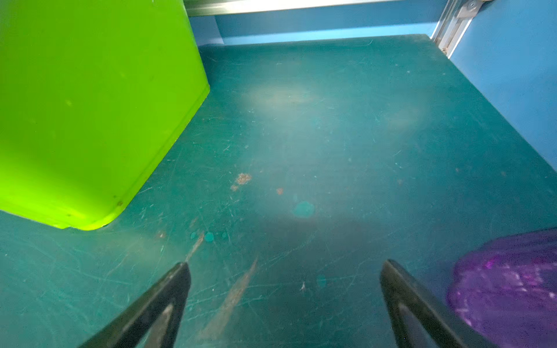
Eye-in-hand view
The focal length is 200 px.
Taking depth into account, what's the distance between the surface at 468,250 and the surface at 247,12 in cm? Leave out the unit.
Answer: 36.7
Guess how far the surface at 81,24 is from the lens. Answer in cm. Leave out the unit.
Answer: 13.1
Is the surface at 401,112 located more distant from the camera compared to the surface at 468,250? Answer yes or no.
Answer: Yes.
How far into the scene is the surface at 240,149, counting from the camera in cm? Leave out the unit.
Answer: 22.7
